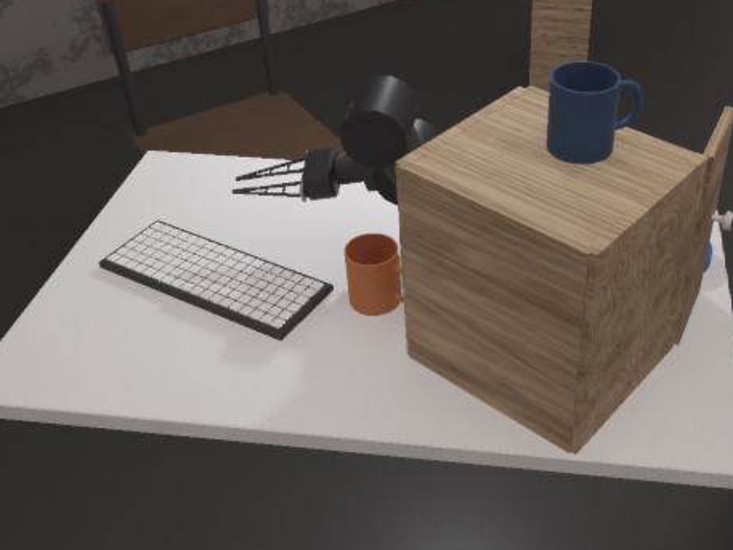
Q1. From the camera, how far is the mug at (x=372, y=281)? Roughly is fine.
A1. 133 cm

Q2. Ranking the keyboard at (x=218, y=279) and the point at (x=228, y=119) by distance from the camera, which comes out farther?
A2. the point at (x=228, y=119)

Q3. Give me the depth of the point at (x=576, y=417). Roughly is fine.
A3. 110 cm

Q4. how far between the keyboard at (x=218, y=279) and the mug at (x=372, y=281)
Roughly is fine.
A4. 26 cm

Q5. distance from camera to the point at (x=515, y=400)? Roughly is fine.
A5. 116 cm

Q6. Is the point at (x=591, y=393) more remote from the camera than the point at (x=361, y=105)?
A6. no

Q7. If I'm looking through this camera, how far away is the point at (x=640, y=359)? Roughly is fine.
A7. 118 cm

